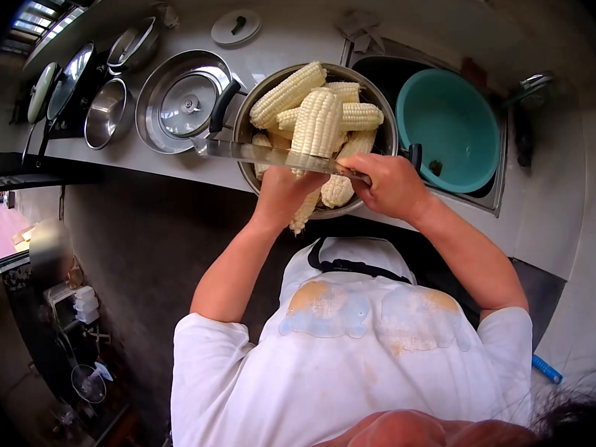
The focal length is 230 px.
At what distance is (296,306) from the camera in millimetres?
254

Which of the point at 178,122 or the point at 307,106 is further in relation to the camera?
the point at 178,122

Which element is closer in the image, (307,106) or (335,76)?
(307,106)

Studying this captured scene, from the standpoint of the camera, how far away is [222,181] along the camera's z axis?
57.6cm

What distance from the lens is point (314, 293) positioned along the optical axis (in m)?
0.26

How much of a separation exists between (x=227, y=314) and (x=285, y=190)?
7.73 inches

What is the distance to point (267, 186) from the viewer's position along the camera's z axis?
307mm

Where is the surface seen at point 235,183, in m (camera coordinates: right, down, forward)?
(-0.161, -0.104, 0.578)

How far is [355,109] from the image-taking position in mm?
370

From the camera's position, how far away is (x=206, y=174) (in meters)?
0.58

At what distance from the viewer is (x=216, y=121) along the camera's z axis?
380 mm

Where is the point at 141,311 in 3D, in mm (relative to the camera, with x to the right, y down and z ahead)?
(-1294, 718, 1495)

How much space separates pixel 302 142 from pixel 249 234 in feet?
0.46

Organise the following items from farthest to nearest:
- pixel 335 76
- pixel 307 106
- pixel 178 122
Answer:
pixel 178 122 > pixel 335 76 > pixel 307 106

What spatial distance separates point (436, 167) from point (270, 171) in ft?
1.96

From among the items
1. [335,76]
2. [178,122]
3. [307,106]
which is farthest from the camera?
[178,122]

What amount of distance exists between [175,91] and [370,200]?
59.7 centimetres

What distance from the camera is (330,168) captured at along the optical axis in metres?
0.31

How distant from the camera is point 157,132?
20.63 inches

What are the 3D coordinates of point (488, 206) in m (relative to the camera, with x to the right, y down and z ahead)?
(0.576, -0.052, 0.526)

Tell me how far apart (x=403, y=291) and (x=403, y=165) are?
0.531 feet

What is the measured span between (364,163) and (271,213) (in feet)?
0.43
